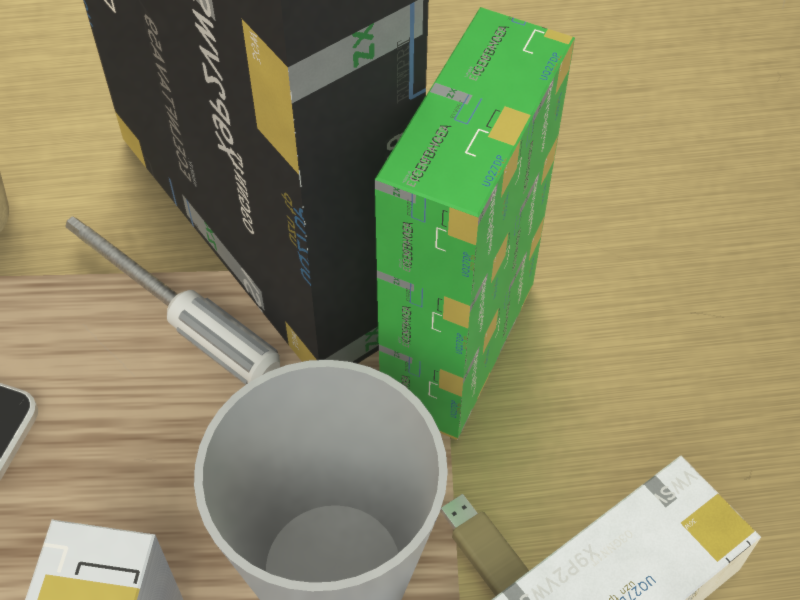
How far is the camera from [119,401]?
559mm

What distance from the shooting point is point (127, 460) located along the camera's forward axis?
54.3 cm

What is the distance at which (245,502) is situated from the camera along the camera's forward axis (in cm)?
47.9

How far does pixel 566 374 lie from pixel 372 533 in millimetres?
123

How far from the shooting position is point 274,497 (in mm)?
502

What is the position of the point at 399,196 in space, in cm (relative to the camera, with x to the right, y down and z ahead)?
(0.0, -3.6, 41.8)

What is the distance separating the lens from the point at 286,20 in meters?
0.371

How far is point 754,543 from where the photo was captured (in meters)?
0.484

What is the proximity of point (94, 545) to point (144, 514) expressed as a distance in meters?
0.100

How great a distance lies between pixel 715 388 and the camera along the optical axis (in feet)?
1.853

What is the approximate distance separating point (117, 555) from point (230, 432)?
0.197ft

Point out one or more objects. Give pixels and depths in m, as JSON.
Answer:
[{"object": "cup", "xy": [322, 482], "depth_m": 0.512}, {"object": "box", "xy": [467, 211], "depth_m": 0.409}]

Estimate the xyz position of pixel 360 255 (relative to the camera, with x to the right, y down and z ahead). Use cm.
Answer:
(-1.6, -1.9, 50.0)

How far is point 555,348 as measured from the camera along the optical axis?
1.892 feet

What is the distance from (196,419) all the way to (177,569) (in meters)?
0.072

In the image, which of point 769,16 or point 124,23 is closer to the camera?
point 124,23

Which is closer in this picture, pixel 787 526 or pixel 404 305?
pixel 404 305
